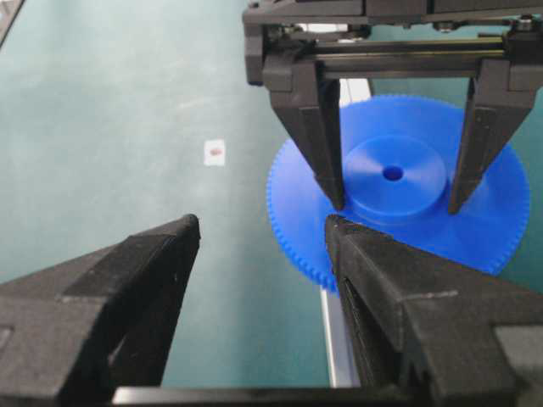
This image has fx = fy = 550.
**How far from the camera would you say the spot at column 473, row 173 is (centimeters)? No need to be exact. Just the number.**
22

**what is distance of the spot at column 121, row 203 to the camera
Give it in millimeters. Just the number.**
454

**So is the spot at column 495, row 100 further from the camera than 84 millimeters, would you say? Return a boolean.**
True

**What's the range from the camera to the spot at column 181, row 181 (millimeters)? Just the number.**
464

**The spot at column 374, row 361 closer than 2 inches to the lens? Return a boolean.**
False

